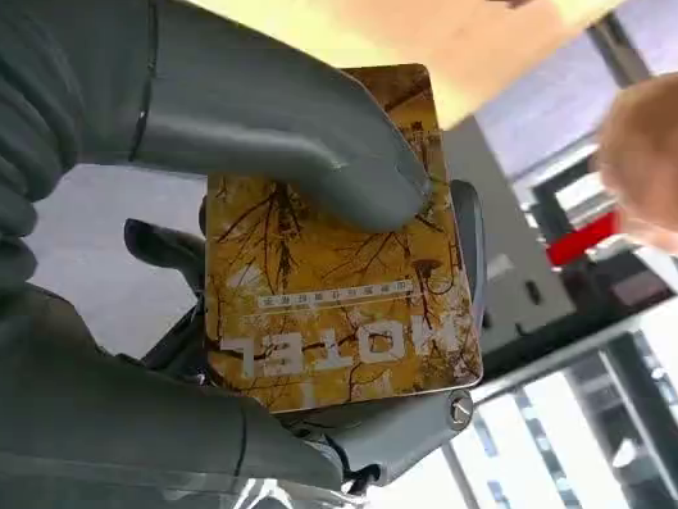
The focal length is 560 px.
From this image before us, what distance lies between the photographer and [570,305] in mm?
897

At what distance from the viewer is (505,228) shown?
998 mm

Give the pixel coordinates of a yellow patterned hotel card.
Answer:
(337,262)

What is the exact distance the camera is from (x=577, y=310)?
0.889 m

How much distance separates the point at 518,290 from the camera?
955mm

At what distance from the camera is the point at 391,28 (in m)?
0.441

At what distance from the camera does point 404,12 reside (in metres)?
0.431
